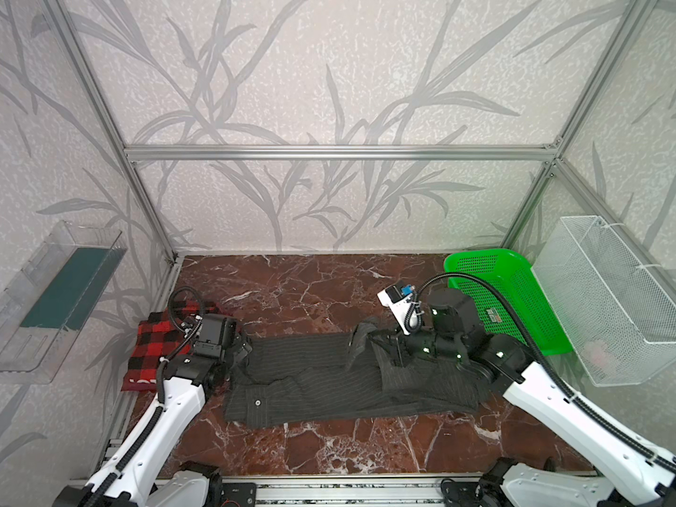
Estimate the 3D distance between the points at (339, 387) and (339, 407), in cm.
5.1
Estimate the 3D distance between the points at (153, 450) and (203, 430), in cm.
44.0
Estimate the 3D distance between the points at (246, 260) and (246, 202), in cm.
21.1
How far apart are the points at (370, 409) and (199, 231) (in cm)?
81.7
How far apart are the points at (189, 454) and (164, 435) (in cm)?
41.3
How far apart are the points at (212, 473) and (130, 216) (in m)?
0.78
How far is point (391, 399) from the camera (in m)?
0.89
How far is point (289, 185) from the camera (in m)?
1.08
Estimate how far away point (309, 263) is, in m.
1.23
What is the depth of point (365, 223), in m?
1.20
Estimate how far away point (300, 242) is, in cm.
125.9
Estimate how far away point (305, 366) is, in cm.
94.9
